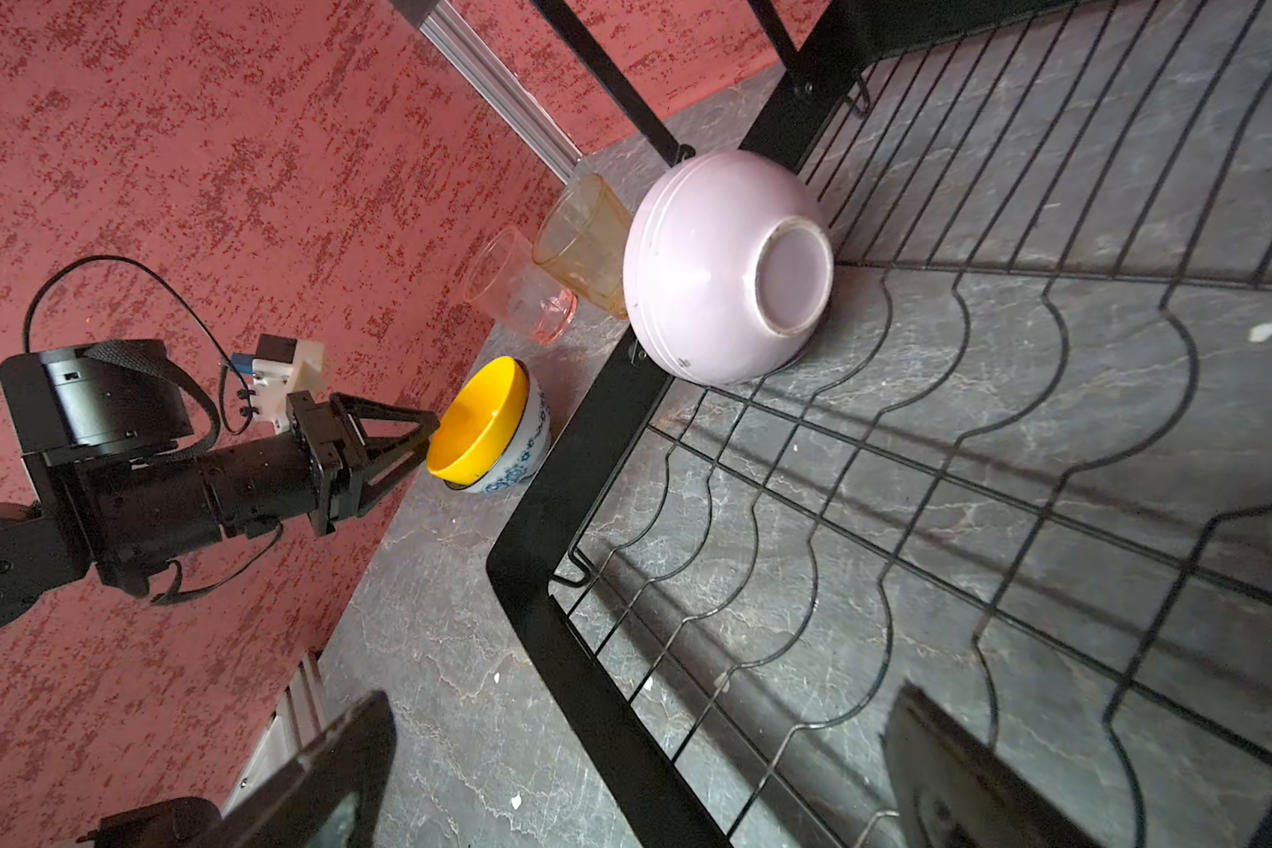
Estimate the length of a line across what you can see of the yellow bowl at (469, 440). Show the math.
Actual size ≈ 10.3 cm
Opposite edges: (447, 481), (514, 359)
Size in pixels = √((514 - 447)² + (481 - 359)²) = 139 px
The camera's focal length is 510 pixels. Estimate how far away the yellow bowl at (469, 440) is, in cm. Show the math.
Distance = focal length · actual size / size in pixels = 510 · 10.3 / 139 = 37.8 cm
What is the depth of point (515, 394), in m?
0.389
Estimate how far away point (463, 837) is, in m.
0.322
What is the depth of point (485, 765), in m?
0.336
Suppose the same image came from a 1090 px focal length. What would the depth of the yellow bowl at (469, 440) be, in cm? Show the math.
Distance = focal length · actual size / size in pixels = 1090 · 10.3 / 139 = 80.8 cm
